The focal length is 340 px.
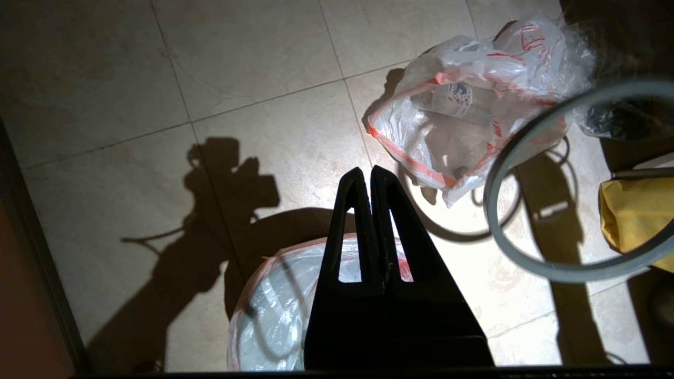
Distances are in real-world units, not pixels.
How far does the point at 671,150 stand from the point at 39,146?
1.181 m

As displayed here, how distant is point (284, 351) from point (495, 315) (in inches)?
21.24

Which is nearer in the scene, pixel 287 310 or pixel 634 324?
pixel 287 310

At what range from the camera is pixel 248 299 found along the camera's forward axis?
37.9 centimetres

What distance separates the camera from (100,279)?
0.627 m

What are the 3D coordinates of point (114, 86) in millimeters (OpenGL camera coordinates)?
(-409, 198, -629)

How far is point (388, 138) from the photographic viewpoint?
0.652 meters

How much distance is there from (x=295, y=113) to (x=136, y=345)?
52.3cm

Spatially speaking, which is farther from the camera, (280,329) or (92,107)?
(92,107)

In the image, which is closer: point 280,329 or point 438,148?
point 280,329

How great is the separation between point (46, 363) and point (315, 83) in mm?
649

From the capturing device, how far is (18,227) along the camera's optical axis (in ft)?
1.918

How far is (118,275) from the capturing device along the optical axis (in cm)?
63.0

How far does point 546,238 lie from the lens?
73.5cm

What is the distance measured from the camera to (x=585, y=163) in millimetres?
726

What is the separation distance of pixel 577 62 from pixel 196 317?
868mm

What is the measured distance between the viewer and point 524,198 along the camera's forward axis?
73.0 cm

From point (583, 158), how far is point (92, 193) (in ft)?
3.230

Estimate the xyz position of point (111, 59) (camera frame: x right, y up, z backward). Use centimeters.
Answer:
(-41.5, 24.7, -62.8)

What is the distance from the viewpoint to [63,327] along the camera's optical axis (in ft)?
1.969

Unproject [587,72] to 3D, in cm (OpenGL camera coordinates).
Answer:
(47.7, 23.0, -64.4)
